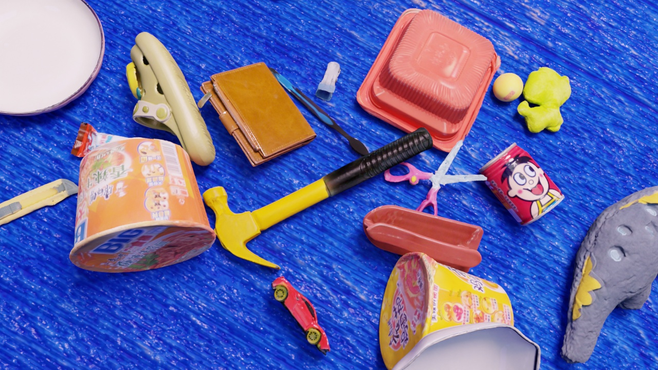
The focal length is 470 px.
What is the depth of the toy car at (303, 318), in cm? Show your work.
Edges: (275, 278), (329, 349)
Physical size ≈ 10.6 cm
Size in the image = √((329 − 275)² + (349 − 278)²) = 89 px
Distance = focal length × physical size ÷ size in the image = 470 × 10.6 ÷ 89 = 56.0 cm
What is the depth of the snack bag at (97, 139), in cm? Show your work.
Edges: (81, 122), (126, 139)
Physical size ≈ 6.1 cm
Size in the image = √((126 − 81)² + (139 − 122)²) = 48 px
Distance = focal length × physical size ÷ size in the image = 470 × 6.1 ÷ 48 = 59.7 cm
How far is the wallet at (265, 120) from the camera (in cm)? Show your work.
Edges: (226, 71), (284, 153)
Physical size ≈ 13.2 cm
Size in the image = √((284 − 226)² + (153 − 71)²) = 100 px
Distance = focal length × physical size ÷ size in the image = 470 × 13.2 ÷ 100 = 62.0 cm
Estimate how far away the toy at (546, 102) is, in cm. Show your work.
Edges: (541, 67), (541, 130)
Physical size ≈ 9.2 cm
Size in the image = 130 − 67 = 63 px
Distance = focal length × physical size ÷ size in the image = 470 × 9.2 ÷ 63 = 68.6 cm
